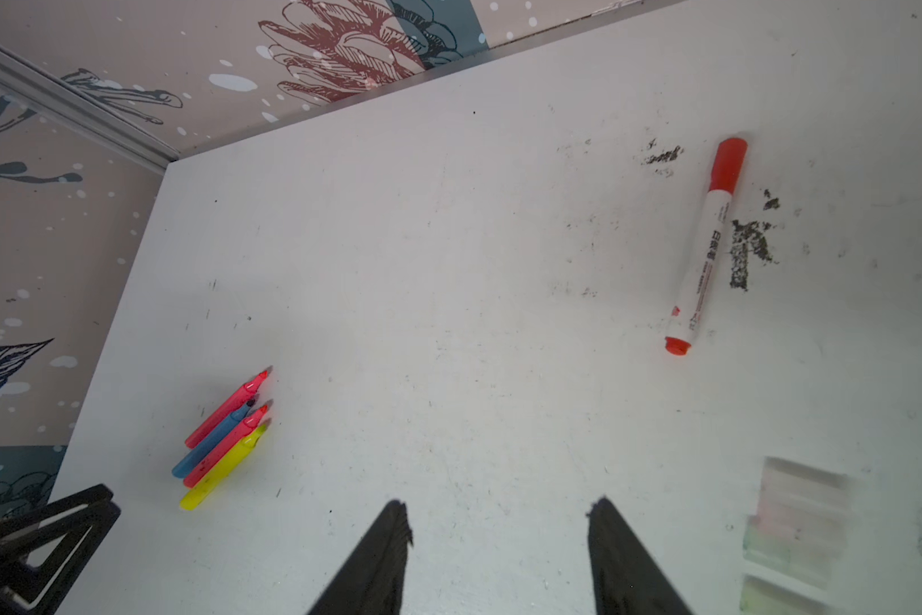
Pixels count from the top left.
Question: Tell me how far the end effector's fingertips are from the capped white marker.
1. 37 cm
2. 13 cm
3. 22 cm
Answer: 3

